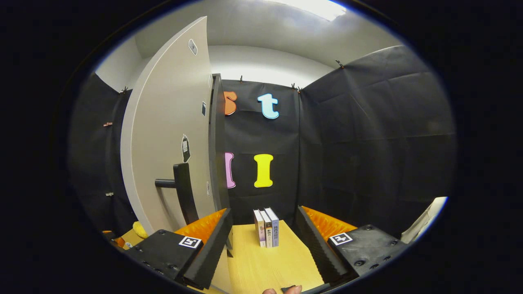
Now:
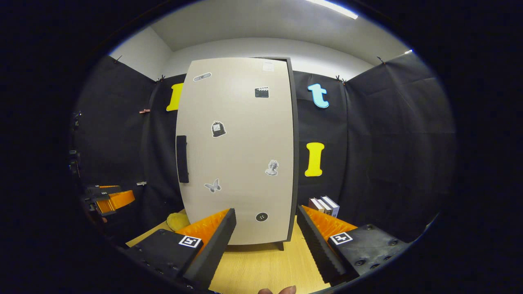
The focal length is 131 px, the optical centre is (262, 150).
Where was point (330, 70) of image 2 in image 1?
[286, 77]
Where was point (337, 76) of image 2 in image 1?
[293, 84]
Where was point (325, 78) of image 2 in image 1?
[278, 87]
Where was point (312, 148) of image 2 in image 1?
[260, 160]
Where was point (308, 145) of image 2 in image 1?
[255, 157]
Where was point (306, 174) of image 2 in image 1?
[256, 185]
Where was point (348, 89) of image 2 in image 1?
[302, 97]
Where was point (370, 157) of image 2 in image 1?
[322, 166]
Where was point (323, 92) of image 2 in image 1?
[274, 102]
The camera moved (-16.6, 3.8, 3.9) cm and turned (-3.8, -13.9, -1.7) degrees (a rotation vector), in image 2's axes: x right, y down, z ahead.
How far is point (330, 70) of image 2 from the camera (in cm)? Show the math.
Match in image 1: (286, 77)
Lens distortion: too large to triangulate
Depth ≈ 102.6 cm
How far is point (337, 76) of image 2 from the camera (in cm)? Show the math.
Match in image 1: (293, 84)
Lens distortion: too large to triangulate
Depth ≈ 102.3 cm
